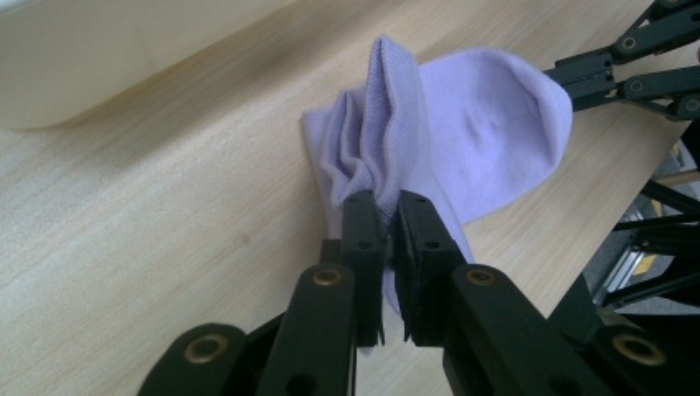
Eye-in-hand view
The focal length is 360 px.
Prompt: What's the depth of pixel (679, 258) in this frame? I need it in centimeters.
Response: Pixel (679, 258) sits 125.8 cm from the camera.

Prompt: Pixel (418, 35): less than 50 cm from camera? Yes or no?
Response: Yes.

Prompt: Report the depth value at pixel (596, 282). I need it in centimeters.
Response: The range from the camera to pixel (596, 282) is 129.6 cm.

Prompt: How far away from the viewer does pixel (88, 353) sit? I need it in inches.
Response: Pixel (88, 353) is at a depth of 5.1 in.

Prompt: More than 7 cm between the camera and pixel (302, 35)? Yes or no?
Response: Yes.

